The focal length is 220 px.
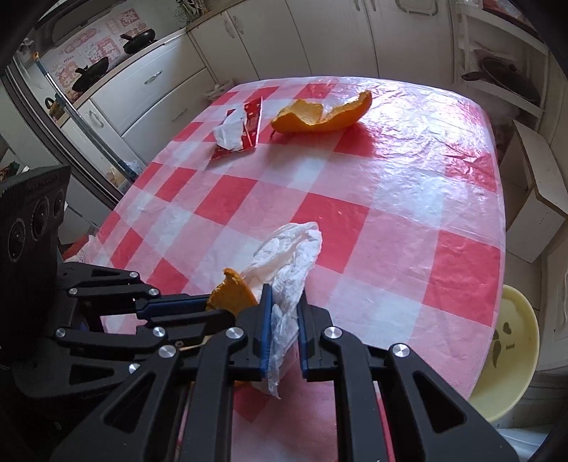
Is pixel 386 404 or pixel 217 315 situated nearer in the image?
pixel 386 404

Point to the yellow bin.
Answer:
[511,355]

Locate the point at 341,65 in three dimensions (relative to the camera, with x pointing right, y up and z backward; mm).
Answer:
(287, 861, -815)

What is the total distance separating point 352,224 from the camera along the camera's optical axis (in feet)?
0.50

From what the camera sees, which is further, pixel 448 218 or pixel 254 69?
pixel 254 69

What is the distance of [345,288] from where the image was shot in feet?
0.43

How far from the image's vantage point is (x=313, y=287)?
0.14 m

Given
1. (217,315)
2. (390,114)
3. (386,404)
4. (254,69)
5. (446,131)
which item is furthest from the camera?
(254,69)

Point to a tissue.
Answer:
[288, 256]

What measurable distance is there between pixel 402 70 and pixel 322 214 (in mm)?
1028

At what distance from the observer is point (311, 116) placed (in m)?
0.23

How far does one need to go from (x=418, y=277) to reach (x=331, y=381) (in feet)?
0.27

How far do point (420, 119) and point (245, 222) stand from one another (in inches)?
8.92

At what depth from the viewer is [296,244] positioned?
0.421 feet

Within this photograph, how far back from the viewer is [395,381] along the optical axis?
0.177ft

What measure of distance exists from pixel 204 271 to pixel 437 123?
0.29 meters

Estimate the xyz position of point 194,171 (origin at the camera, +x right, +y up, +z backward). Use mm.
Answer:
(-120, 89, -266)

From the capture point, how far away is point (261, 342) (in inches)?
2.99

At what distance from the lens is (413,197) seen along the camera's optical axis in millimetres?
147
